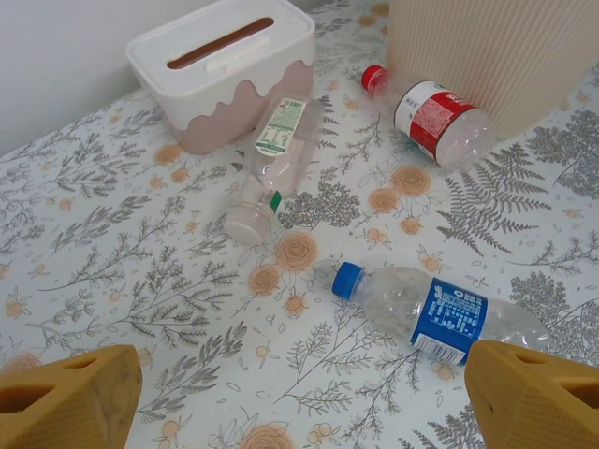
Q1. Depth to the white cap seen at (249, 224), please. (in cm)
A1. Roughly 33.1cm from the viewpoint.

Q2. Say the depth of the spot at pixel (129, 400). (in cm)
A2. Maybe 9.0cm.

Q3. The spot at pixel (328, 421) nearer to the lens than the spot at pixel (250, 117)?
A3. yep

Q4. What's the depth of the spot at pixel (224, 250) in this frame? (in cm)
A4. It's roughly 36.3cm from the lens.

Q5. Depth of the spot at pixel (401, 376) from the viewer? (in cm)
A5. I'd estimate 29.6cm.

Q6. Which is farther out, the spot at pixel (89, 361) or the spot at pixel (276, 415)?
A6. That would be the spot at pixel (276, 415).

